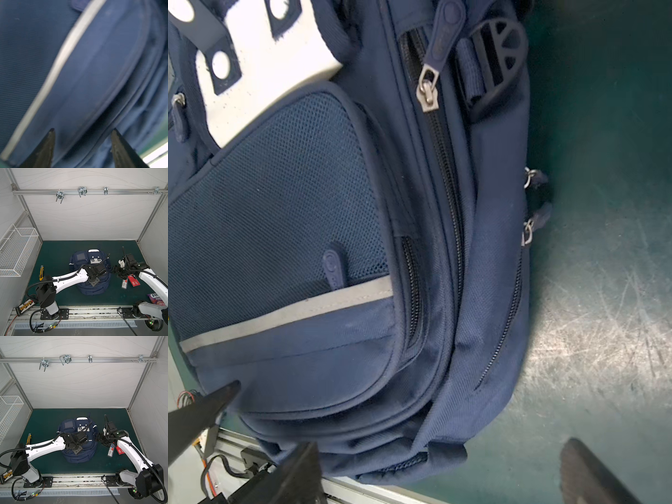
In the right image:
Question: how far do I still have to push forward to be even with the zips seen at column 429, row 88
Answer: around 10.1 cm

